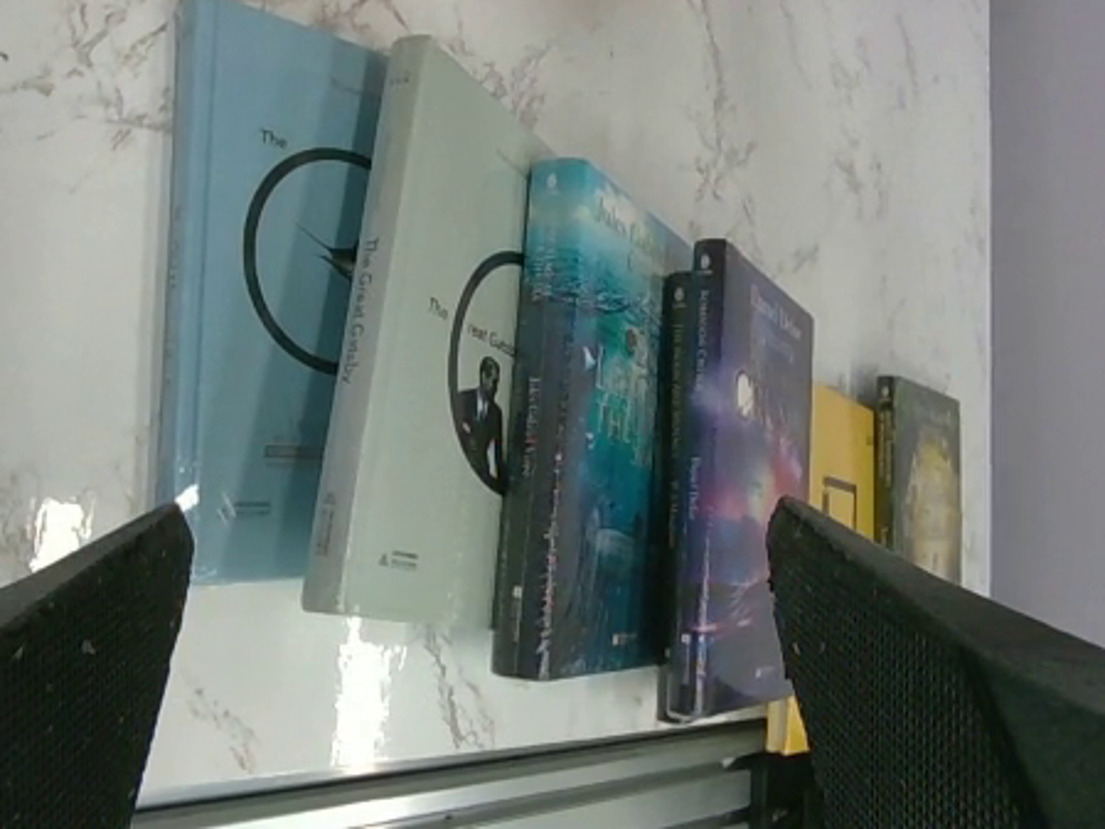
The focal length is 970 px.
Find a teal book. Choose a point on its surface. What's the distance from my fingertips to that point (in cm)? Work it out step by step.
Where the fingertips would meet: pixel (473, 510), depth ~ 14.9 cm
Teal book: pixel (276, 97), depth ~ 36.7 cm
Forward = object depth - fingertip depth = 36.7 - 14.9 = 21.8 cm
Right of the fingertips ~ -7.7 cm
Down from the fingertips ~ -13.0 cm
Total distance = sqrt(forward**2 + right**2 + down**2) = sqrt(21.8**2 + (-7.7)**2 + (-13.0)**2) = 26.5 cm
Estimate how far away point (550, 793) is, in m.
0.47
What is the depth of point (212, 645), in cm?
35.3
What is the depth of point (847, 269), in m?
0.68
